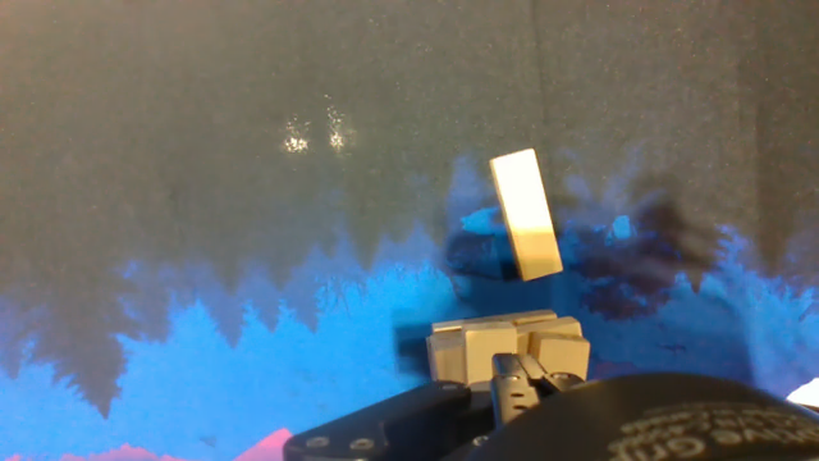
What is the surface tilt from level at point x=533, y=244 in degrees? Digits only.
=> 2
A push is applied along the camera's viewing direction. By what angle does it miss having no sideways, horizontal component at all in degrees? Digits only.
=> 5
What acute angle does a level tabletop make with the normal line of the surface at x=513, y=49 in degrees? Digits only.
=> 90
